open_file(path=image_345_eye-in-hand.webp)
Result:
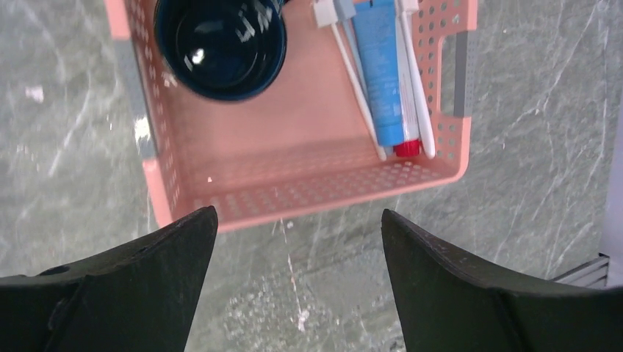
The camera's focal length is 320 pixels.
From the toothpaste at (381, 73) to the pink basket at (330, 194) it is 13.5 centimetres.
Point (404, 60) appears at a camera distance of 34.1 centimetres.
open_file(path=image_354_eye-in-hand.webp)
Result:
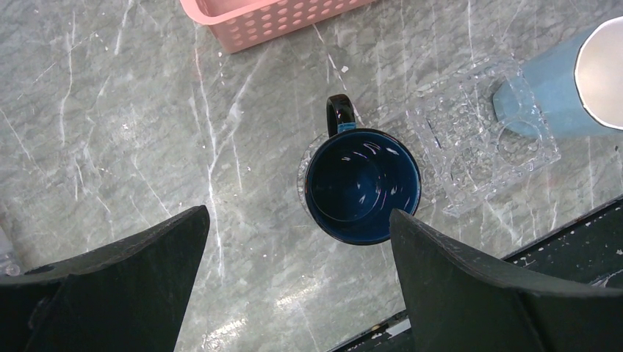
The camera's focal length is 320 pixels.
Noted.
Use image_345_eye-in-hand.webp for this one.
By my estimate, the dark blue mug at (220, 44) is 28.2 centimetres from the camera.
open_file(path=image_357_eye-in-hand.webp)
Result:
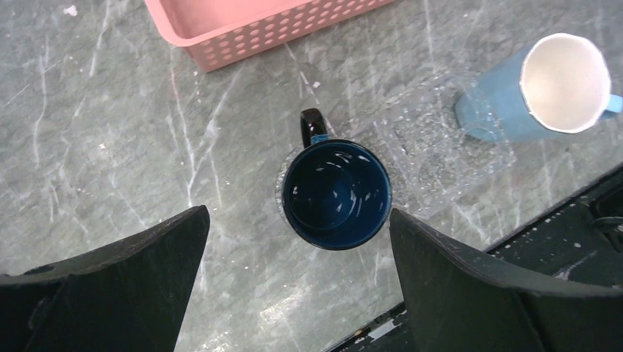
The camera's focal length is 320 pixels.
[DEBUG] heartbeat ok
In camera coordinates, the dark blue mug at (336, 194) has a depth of 33.3 centimetres.
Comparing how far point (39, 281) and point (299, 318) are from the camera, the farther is point (299, 318).
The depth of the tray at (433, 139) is 35.9 centimetres.
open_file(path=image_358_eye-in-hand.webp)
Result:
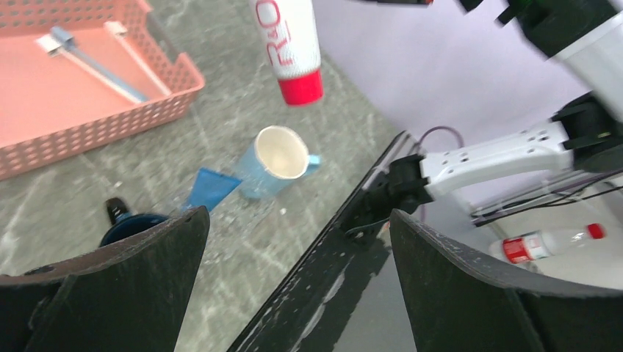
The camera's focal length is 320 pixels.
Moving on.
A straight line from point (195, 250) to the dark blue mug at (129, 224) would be 24.1 centimetres long.
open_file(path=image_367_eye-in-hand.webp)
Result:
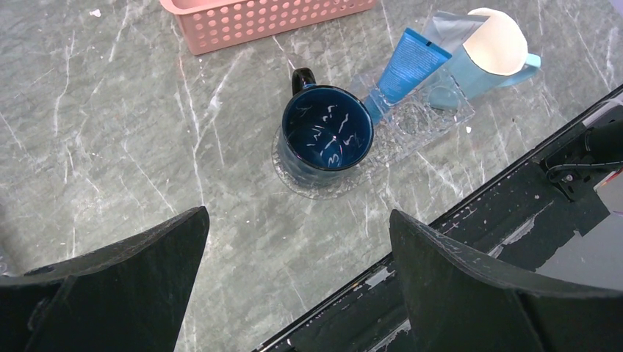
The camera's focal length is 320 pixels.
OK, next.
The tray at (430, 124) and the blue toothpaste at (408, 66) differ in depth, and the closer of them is the blue toothpaste.
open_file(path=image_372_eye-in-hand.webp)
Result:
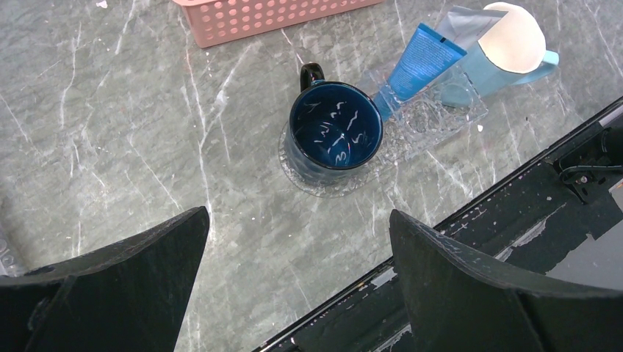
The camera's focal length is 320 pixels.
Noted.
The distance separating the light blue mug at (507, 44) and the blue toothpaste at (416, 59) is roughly 16.0 centimetres.
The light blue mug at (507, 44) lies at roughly 35.9 centimetres from the camera.
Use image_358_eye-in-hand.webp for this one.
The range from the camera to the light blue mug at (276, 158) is 49.0 centimetres.
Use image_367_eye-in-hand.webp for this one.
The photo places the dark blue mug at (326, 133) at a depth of 37.3 centimetres.
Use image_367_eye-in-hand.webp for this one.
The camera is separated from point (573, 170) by 44.1 centimetres.
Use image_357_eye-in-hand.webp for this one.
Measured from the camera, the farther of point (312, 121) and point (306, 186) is point (306, 186).
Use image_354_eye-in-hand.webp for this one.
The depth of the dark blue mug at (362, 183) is 31.7 centimetres.
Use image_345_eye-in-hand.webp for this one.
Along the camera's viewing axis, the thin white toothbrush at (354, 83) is 33.7 centimetres out.
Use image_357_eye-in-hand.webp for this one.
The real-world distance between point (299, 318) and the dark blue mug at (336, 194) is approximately 13.6 centimetres.
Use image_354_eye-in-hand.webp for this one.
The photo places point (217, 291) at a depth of 31.9 centimetres.
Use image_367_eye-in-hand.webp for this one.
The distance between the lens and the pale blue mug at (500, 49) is 36.5 centimetres.
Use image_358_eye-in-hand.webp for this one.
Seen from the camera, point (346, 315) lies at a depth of 50.5 centimetres.
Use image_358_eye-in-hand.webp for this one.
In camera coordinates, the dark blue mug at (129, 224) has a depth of 32.9 centimetres.
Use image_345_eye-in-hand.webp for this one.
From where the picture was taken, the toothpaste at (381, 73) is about 32.2 centimetres away.
